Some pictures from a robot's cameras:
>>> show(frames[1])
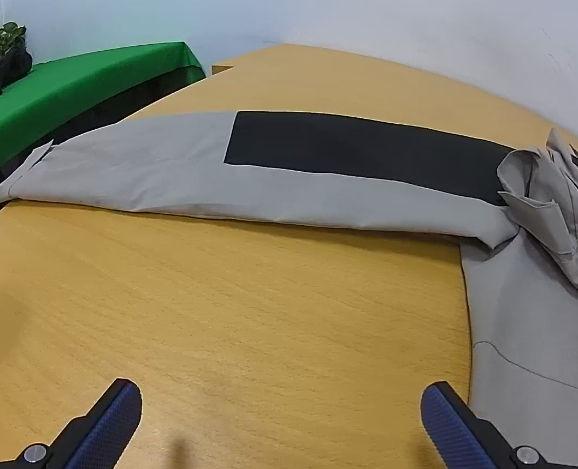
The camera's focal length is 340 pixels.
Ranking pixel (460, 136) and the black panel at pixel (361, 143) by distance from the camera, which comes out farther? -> pixel (460, 136)
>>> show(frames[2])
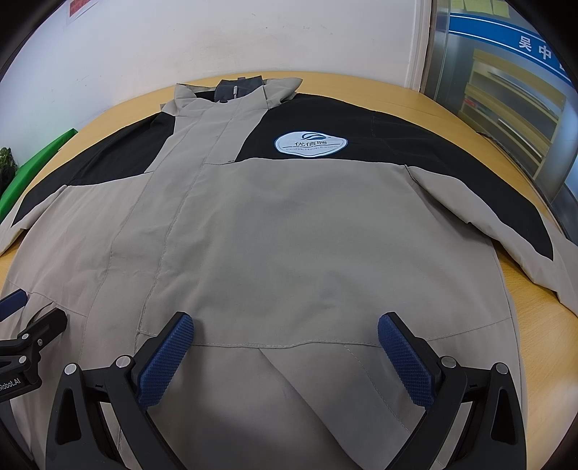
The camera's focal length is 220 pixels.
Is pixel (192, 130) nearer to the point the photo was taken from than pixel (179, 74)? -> yes
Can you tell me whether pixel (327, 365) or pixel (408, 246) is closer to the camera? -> pixel (327, 365)
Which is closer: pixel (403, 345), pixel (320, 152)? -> pixel (403, 345)
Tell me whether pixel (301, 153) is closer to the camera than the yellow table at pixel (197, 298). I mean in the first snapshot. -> no
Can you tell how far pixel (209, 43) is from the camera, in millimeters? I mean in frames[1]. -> 878 millimeters
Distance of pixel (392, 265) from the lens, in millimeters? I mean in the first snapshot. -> 208 millimeters
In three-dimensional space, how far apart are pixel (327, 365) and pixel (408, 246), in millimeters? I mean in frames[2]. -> 98 millimeters
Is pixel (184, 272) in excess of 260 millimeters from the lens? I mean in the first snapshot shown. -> no
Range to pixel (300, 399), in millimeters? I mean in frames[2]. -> 90 millimeters
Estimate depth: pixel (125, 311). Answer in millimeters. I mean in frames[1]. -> 170 millimeters
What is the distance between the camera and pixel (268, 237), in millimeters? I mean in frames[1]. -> 221 millimeters
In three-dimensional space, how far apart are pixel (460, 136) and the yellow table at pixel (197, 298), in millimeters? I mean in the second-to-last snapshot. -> 364 millimeters
